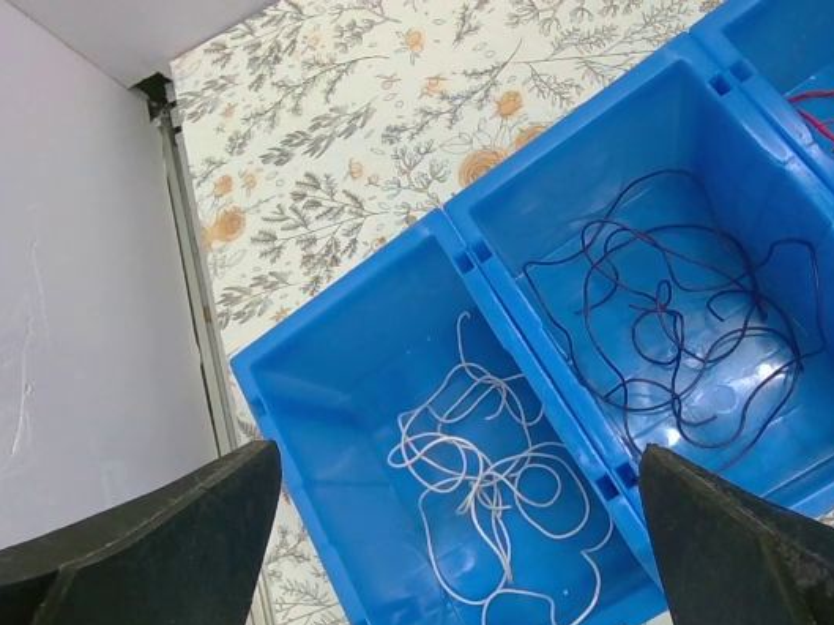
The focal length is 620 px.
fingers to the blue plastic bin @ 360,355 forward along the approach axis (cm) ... 19.4
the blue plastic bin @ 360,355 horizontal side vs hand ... left
